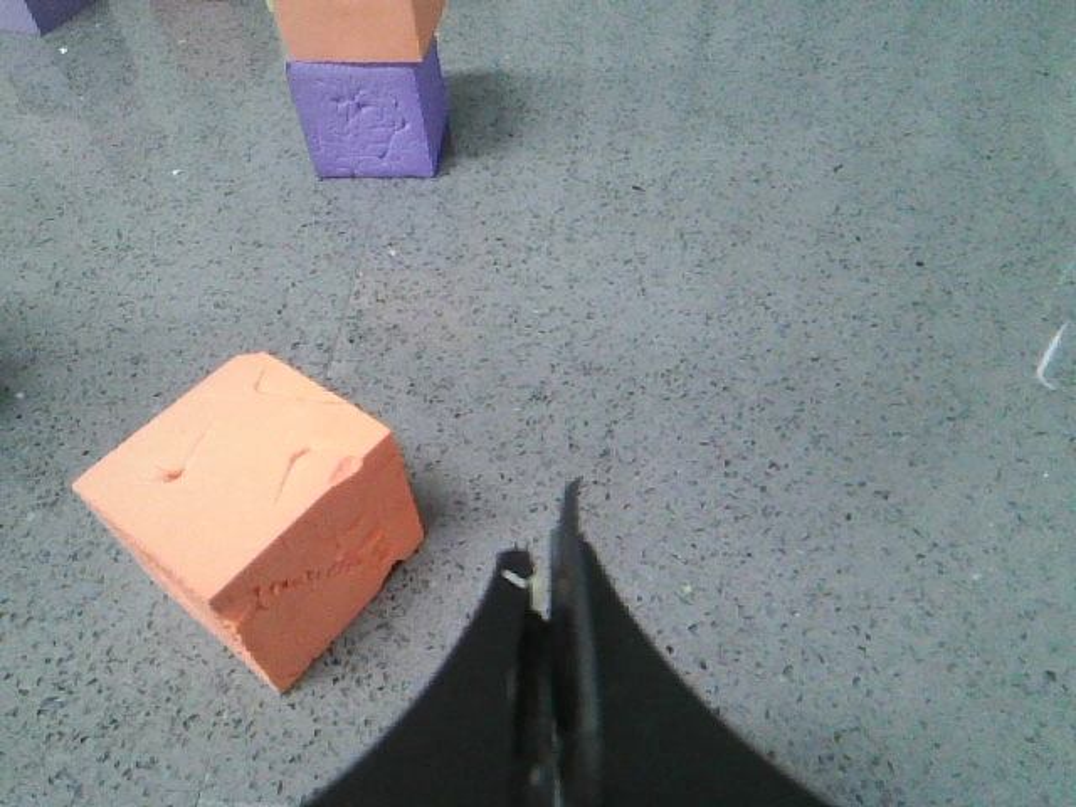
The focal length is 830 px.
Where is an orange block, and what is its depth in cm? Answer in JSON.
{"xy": [320, 29], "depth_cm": 35.3}
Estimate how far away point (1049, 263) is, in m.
0.340
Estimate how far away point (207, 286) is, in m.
0.363
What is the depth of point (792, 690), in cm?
23.3
